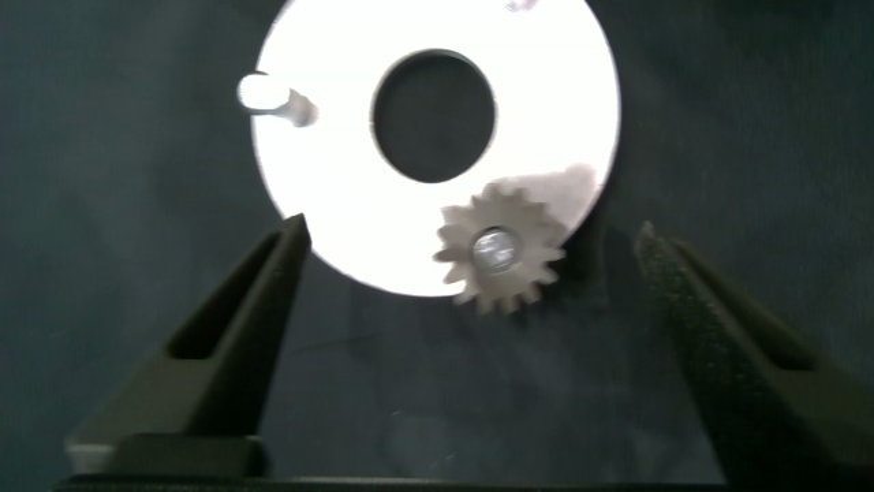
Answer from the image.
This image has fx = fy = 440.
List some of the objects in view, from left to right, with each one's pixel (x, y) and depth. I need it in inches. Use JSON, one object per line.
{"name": "metal gear", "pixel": [501, 245], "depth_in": 5.3}
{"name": "white round plate", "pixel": [548, 66], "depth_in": 6.4}

